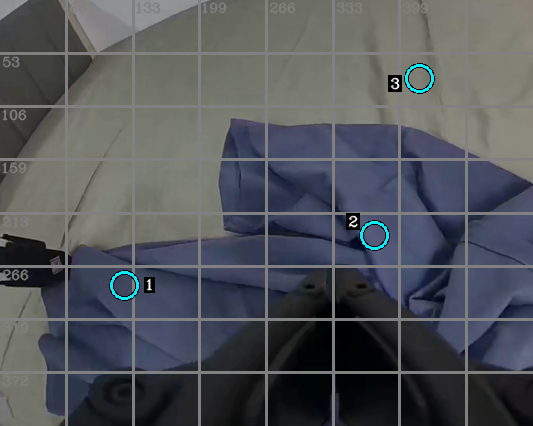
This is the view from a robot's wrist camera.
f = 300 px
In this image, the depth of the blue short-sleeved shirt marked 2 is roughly 20.3 cm.
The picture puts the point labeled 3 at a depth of 29.3 cm.
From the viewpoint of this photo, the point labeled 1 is 27.1 cm away.
